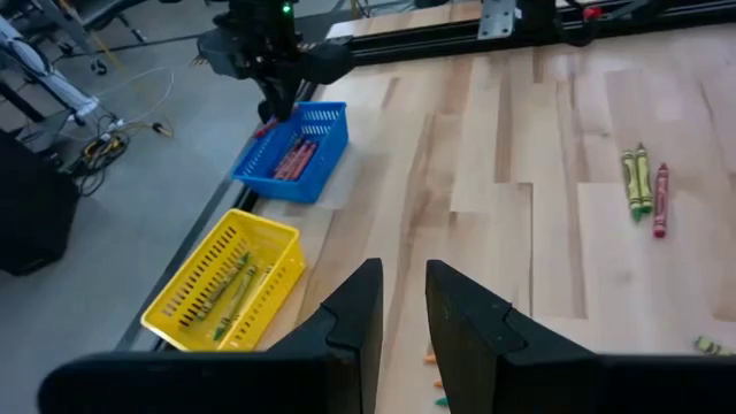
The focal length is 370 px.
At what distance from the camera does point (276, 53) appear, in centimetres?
39.5

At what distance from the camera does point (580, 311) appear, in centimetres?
32.0

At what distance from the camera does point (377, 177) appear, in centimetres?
48.9

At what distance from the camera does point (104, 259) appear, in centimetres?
189.7

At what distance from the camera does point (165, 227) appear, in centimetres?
191.7

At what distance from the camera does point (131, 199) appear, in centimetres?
216.0

